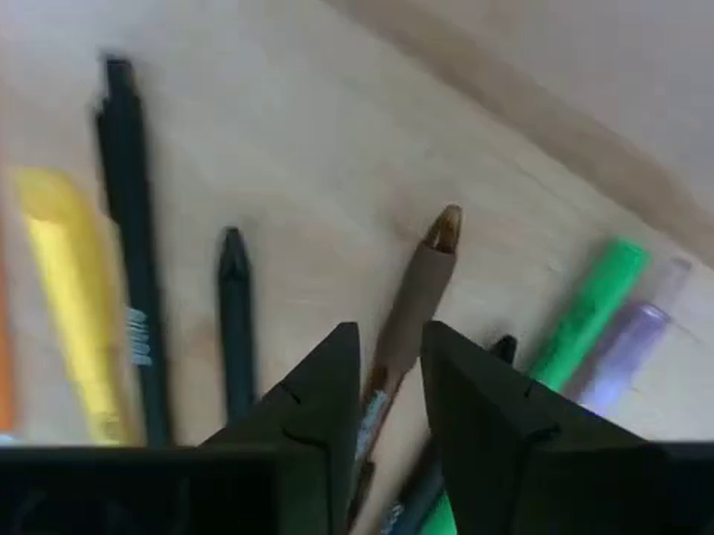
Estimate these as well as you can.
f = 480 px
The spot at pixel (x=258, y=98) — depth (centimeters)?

Approximately 11.9 cm

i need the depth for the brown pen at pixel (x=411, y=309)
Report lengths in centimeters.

Approximately 12.9 cm

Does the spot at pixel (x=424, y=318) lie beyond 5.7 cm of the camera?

Yes

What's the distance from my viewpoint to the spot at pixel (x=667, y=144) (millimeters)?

Approximately 109 mm

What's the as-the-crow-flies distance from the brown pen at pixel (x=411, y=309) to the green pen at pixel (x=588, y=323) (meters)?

Approximately 0.044 m

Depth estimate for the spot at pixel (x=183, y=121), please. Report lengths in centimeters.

Approximately 12.3 cm

